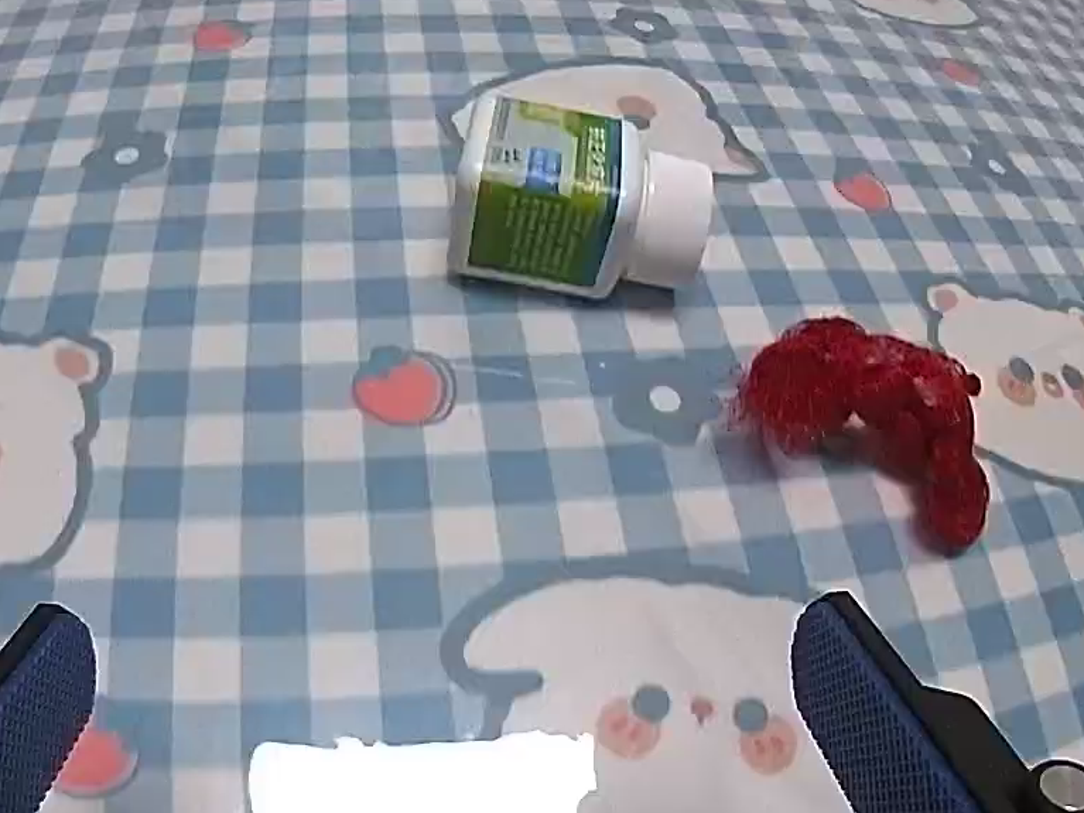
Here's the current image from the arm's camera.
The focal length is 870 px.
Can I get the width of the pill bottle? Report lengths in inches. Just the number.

2.7

